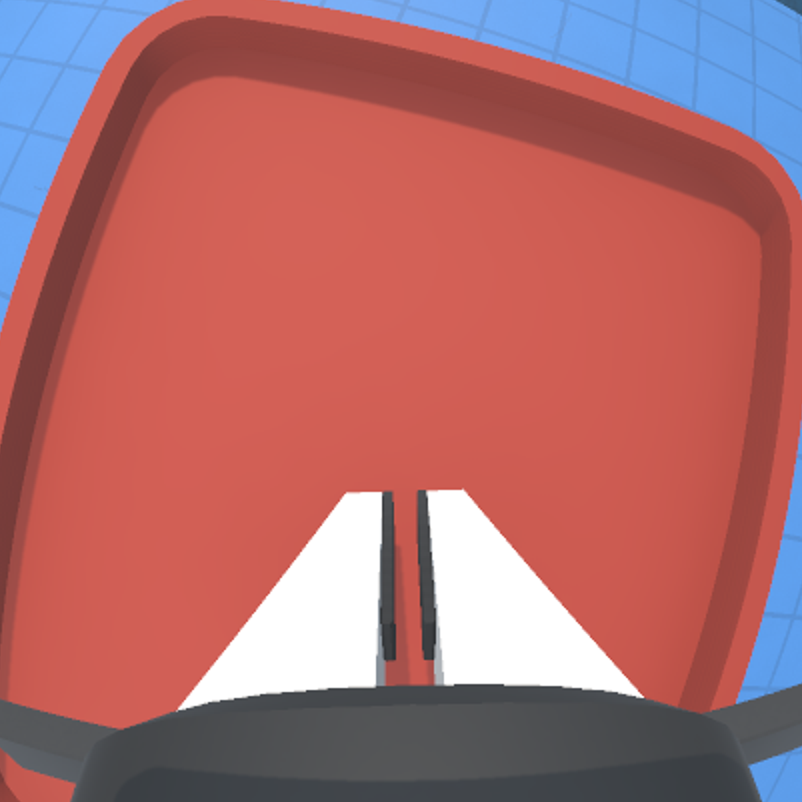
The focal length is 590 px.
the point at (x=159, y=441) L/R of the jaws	left
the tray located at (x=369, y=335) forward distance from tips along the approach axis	3.0cm
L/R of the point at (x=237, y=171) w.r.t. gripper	left
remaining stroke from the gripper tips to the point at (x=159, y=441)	1.5cm
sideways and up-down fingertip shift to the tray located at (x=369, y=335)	left: 0.7cm, then up: 2.1cm
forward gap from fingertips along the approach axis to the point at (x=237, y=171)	5.0cm
